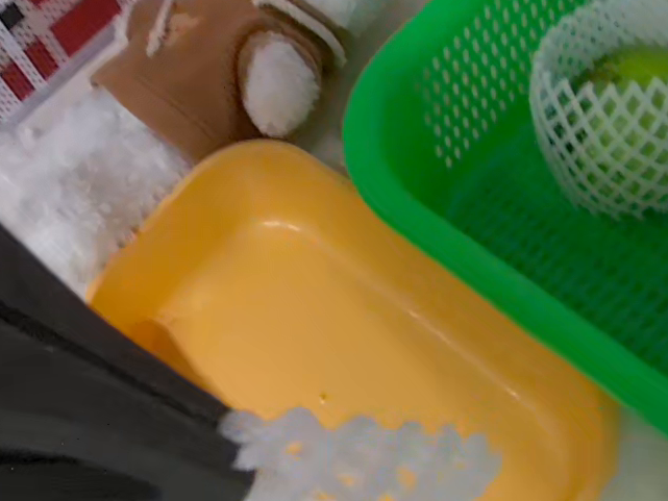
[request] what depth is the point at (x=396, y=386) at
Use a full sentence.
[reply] Looking through the camera, the point at (x=396, y=386) is about 39 centimetres away.
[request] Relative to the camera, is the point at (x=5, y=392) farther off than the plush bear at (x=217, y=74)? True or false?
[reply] false
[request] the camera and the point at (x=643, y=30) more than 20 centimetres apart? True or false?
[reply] true
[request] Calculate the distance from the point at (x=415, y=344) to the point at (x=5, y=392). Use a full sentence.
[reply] The point at (x=5, y=392) lies at a distance from the point at (x=415, y=344) of about 32 centimetres.
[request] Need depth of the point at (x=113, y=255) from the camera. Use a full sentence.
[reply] The depth of the point at (x=113, y=255) is 38 centimetres.
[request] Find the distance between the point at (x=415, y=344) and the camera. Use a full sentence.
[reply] Seen from the camera, the point at (x=415, y=344) lies at a depth of 40 centimetres.
